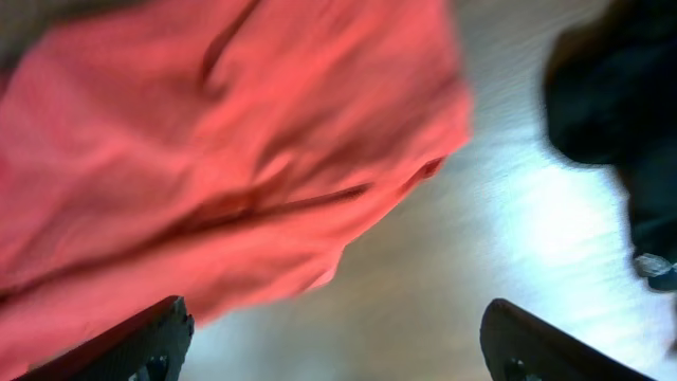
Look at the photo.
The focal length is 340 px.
Query: Does the end effector have to travel left to line up with the black garment at [611, 80]?
A) No
B) Yes
Result: A)
Query: Please tell me the depth of the black garment at [611, 80] as seen from the camera.
A) 10.5 cm
B) 3.0 cm
C) 5.6 cm
D) 19.8 cm
Result: D)
Query: What vertical offset, in the gripper frame, lies between the black garment at [611, 80] and the gripper's approach axis?
A) 4.6 cm down
B) 4.6 cm up
Result: B)
